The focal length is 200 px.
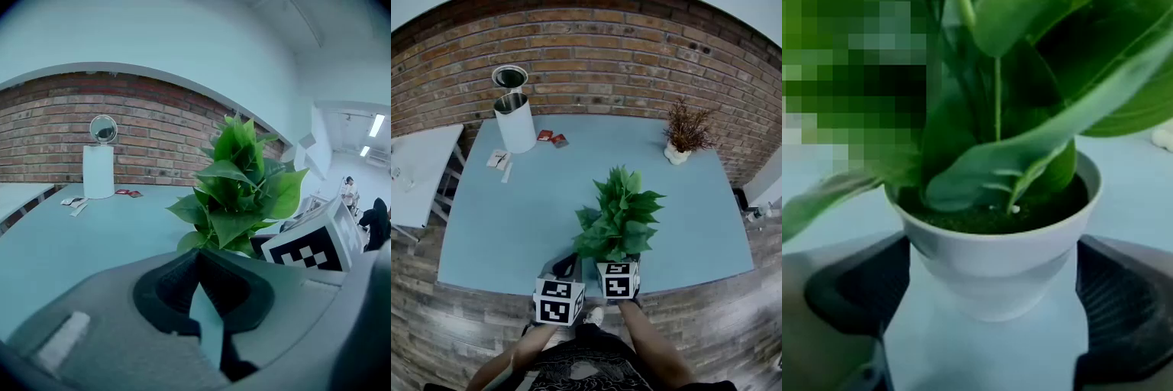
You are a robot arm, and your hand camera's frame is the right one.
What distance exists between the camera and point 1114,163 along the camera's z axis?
287 mm

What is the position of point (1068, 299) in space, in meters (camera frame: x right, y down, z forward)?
(0.061, 0.075, 0.129)

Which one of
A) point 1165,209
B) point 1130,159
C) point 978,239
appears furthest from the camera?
point 1130,159

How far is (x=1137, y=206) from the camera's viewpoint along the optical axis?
193 mm

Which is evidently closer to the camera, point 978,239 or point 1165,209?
point 978,239

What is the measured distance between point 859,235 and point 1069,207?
0.200 m

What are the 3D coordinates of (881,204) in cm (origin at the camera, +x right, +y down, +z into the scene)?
(-12.0, 1.5, 24.1)

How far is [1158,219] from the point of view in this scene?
170mm

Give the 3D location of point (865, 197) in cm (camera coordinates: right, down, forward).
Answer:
(-15.1, 0.9, 25.4)

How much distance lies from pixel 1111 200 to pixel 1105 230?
5.7cm

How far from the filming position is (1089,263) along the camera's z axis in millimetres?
75

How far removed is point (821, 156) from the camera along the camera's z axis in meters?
0.378

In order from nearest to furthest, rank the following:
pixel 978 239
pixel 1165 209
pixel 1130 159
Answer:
1. pixel 978 239
2. pixel 1165 209
3. pixel 1130 159

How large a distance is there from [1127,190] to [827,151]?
1.927ft

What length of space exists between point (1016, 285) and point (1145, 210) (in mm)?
202

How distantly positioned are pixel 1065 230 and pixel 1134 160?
0.346m

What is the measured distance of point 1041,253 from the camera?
6.3 cm

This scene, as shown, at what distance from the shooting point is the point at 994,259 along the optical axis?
0.201 ft

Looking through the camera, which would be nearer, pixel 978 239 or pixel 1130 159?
pixel 978 239

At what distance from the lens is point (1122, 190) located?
222mm

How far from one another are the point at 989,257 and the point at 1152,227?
0.656 feet

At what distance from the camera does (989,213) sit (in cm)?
8.2
